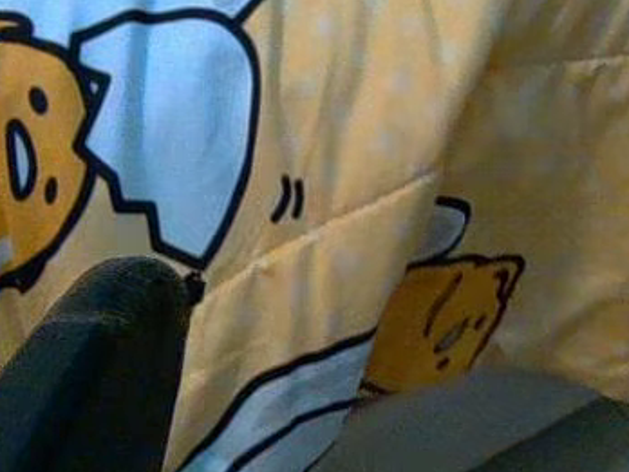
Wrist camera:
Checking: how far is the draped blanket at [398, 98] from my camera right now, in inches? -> 12.8
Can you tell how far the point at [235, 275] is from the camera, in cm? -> 32.4
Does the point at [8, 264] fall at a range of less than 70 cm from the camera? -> Yes
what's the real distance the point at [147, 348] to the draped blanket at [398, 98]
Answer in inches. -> 10.0
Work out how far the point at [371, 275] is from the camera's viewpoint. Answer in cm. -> 32.4
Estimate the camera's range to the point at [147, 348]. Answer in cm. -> 9.0
